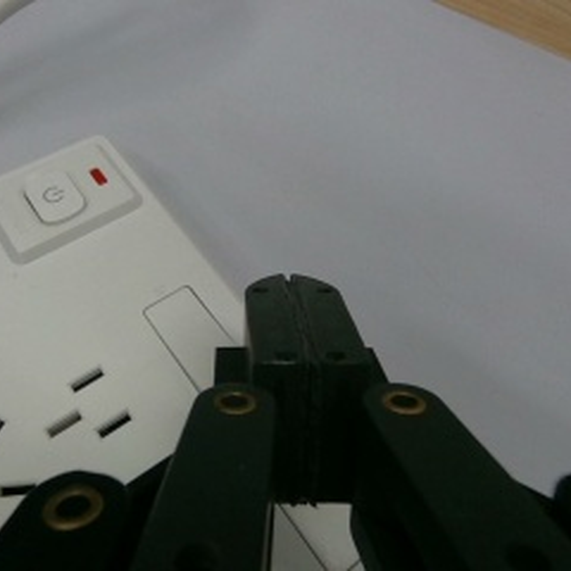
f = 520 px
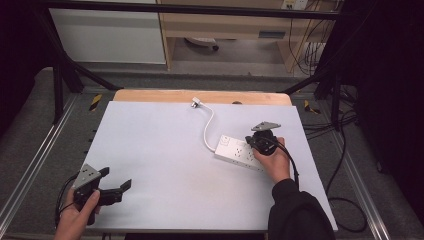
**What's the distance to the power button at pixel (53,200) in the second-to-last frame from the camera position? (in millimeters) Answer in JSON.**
{"value_mm": 141}

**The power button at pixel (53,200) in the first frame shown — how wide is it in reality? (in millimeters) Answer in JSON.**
{"value_mm": 12}

